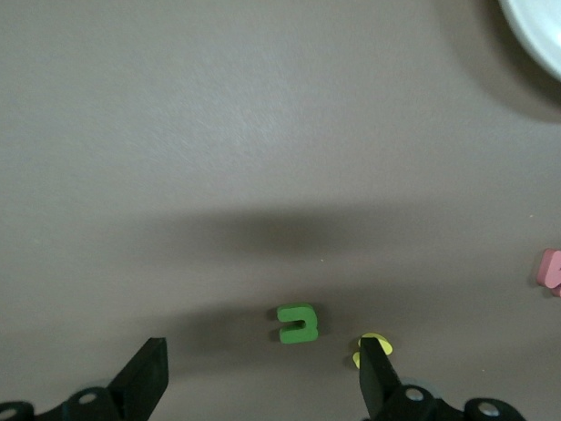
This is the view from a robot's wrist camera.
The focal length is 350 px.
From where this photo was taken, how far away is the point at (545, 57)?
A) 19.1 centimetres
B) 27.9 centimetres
A)
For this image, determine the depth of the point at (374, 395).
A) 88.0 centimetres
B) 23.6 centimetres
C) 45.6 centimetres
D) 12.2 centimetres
D)
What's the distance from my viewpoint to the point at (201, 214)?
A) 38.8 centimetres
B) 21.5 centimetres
B)
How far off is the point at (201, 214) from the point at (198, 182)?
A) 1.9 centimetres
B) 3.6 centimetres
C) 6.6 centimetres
A)
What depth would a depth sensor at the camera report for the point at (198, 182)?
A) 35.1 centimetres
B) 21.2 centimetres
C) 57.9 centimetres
B)
